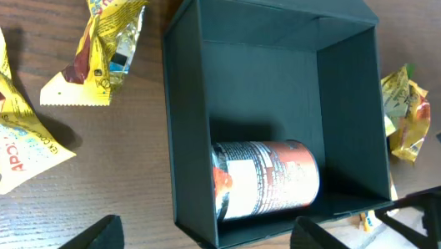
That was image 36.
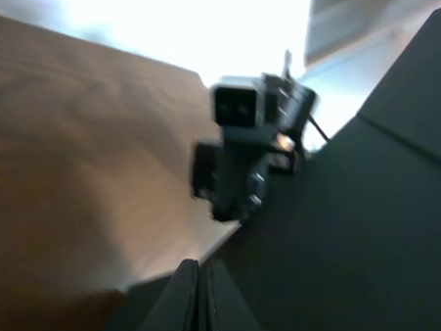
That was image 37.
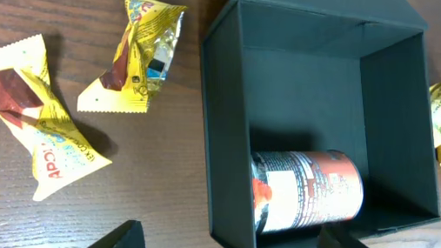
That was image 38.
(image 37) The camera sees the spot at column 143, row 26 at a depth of 52 centimeters.
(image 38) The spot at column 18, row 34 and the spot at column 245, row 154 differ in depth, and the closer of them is the spot at column 245, row 154.
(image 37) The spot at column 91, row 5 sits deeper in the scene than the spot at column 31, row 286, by 16 centimeters.
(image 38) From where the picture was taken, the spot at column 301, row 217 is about 21 centimeters away.
